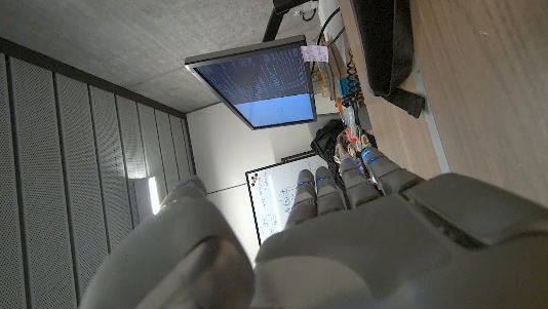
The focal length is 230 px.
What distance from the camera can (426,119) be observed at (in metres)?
0.254

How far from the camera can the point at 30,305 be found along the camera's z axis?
1102 mm

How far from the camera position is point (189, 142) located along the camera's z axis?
8.504ft

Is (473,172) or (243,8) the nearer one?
(473,172)

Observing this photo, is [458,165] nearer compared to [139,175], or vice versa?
[458,165]

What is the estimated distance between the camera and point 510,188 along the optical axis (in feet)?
0.504

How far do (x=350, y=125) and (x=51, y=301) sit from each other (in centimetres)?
160.8

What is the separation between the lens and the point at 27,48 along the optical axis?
1338 mm

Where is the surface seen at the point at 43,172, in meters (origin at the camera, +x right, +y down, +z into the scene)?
(-1.218, 0.091, 1.273)

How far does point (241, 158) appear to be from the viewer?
8.127 ft

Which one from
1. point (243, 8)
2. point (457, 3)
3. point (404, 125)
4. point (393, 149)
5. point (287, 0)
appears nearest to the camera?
point (457, 3)

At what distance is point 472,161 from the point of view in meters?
0.189

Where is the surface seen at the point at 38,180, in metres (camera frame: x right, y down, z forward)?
(-1.214, 0.123, 1.242)

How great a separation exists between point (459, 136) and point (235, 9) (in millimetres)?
1467

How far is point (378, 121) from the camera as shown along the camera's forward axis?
1.483 ft

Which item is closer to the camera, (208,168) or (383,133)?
(383,133)

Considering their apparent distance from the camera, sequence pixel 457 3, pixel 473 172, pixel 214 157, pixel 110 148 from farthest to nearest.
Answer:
pixel 214 157 > pixel 110 148 > pixel 473 172 > pixel 457 3

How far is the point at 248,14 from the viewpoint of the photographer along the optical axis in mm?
1435

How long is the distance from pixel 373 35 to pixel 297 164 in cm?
180.4

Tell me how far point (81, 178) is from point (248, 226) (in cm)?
142.6

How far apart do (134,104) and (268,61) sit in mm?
1722

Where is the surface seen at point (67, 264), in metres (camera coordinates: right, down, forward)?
(-1.100, 0.540, 1.273)

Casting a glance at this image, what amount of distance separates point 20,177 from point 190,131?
153.1 centimetres
